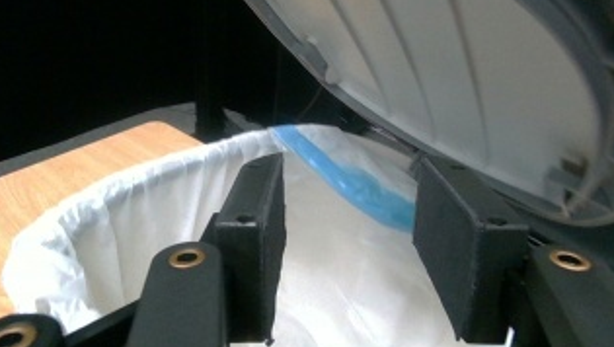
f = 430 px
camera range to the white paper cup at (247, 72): not found
